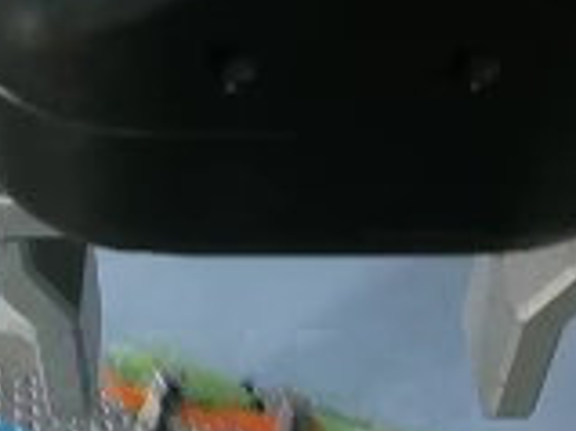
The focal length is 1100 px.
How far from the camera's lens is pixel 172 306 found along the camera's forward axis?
2.583 ft

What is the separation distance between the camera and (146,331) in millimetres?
737

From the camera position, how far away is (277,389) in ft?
2.34

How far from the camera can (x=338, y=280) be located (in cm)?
88.8

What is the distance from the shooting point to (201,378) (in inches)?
27.02

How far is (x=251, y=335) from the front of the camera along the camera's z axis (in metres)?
0.78

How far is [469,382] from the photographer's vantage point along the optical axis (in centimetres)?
82.5
